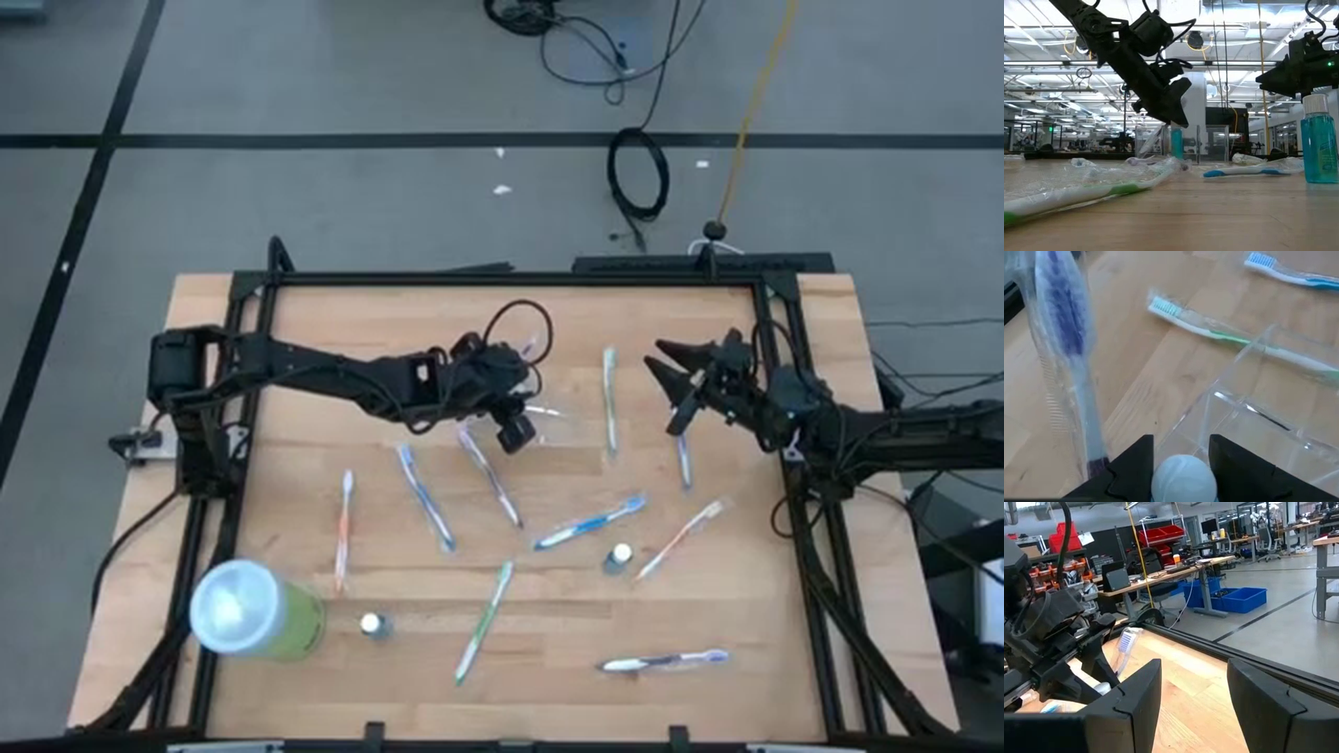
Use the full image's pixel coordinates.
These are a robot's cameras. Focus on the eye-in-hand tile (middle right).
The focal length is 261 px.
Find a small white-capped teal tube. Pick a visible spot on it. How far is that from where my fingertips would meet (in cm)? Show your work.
Where the fingertips would meet: at (1180, 443), depth: about 11.0 cm
Small white-capped teal tube: at (1185, 486), depth: about 8.1 cm
Ahead = object depth - fingertip depth = 8.1 - 11.0 = -2.9 cm
Right of the fingertips: about -0.1 cm
Down from the fingertips: about 0.9 cm
Total distance = sqrt(ahead^2 + right^2 + down^2) = sqrt((-2.9)^2 + (-0.1)^2 + 0.9^2) = 3.0 cm
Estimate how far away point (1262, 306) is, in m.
0.257
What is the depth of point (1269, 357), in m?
0.227
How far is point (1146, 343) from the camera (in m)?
0.244
